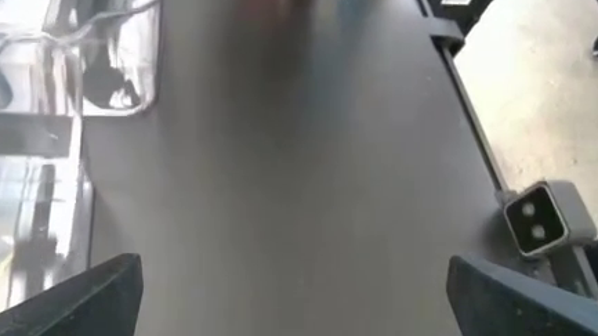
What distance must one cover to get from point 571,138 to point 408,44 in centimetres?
138.0

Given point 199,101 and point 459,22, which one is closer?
point 199,101

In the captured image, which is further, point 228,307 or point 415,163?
point 415,163

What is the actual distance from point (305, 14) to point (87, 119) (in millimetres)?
222

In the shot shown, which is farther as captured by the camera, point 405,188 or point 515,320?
point 405,188

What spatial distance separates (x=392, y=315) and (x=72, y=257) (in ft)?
0.683

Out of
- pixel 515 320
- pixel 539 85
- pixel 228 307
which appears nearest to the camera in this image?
pixel 515 320

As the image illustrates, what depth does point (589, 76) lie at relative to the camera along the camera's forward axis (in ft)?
5.753

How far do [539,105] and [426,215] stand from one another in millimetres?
1487

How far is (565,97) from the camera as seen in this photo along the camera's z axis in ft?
5.465

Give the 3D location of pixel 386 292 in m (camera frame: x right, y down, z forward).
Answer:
(0.058, 0.084, 0.300)

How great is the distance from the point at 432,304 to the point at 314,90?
19.2cm

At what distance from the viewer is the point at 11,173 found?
0.284 metres

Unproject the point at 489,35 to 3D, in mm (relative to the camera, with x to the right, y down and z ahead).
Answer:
(705, -491, 1757)

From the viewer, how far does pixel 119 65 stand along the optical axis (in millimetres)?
350

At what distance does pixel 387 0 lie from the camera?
465 millimetres

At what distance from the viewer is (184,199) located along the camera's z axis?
0.992 ft

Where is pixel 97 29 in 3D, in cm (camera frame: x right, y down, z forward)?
(-16.7, -11.4, 36.4)

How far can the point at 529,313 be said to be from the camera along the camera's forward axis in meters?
0.085

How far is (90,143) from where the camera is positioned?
309 millimetres

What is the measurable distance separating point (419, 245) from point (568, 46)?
6.046 ft

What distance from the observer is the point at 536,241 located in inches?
12.78

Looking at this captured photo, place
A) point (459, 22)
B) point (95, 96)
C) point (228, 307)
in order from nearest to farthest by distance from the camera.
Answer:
point (228, 307), point (95, 96), point (459, 22)
